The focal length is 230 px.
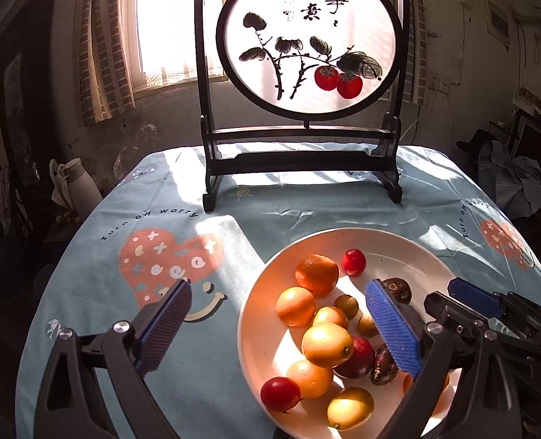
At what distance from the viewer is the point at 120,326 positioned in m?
0.066

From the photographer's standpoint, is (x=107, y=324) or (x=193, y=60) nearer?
(x=107, y=324)

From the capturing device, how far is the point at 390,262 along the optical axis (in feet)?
0.858

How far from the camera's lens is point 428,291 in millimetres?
223

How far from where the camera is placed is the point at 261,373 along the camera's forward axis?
162mm

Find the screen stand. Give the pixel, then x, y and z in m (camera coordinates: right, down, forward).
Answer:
(299,160), at (0.053, -0.109, 0.408)

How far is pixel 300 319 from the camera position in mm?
195

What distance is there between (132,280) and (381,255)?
1.072 ft

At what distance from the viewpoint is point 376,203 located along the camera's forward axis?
0.374 metres

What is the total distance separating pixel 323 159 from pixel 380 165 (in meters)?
0.123

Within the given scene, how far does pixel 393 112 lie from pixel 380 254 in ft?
0.887

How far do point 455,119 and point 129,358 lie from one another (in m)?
1.459

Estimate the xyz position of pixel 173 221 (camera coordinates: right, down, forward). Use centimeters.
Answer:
(-15.7, 0.4, 34.3)

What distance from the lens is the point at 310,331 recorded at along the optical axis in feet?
0.509

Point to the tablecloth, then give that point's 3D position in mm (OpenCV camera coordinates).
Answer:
(93, 278), at (-255, 85, 242)

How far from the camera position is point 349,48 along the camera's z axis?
0.866 feet

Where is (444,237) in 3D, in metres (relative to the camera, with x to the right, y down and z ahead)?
(0.282, 0.030, 0.289)

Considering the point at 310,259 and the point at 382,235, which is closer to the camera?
the point at 310,259

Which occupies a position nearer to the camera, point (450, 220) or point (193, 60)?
point (450, 220)
